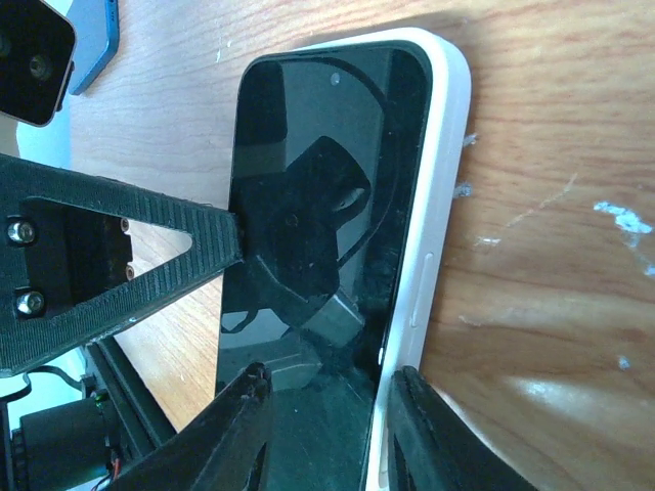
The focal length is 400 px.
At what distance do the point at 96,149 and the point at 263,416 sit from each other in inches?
14.00

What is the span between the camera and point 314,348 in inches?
4.32

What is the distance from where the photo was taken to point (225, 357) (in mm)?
146

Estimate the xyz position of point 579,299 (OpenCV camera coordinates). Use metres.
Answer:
(0.048, 0.011, 0.076)

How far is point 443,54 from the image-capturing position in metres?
0.08

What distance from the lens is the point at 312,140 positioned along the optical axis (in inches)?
4.18

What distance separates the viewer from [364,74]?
0.09m

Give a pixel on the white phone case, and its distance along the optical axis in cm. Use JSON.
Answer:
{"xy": [446, 153], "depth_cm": 8.4}

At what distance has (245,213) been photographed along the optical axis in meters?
0.13

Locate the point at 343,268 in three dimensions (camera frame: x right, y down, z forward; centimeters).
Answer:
(0.4, 0.6, 10.1)

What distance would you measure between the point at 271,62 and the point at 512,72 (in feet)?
0.22

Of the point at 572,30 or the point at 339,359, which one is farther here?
the point at 339,359

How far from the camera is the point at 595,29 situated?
7.1 centimetres

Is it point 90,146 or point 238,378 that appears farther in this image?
point 90,146

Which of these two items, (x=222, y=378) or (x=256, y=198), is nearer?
(x=256, y=198)

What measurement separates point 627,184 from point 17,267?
0.15 m

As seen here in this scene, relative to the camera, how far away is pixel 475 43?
0.09 meters
